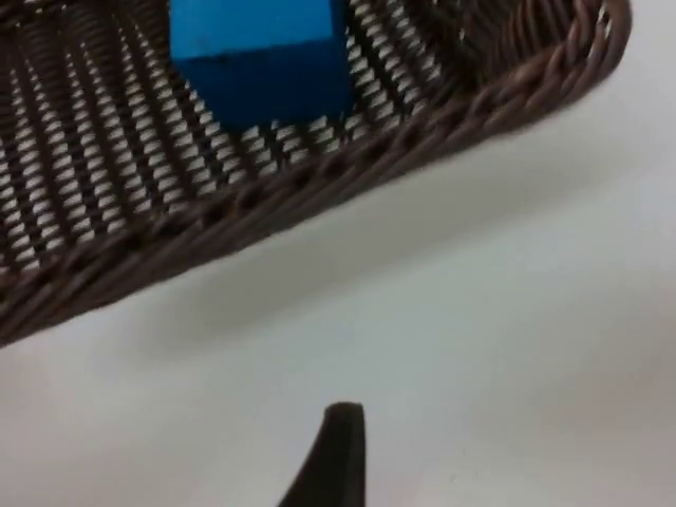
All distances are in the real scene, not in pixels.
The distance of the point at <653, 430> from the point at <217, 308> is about 25cm.
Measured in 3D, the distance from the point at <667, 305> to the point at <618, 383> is 5cm.
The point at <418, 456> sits 34cm from the camera.
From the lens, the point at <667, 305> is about 36cm away.
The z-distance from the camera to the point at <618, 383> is 34cm.
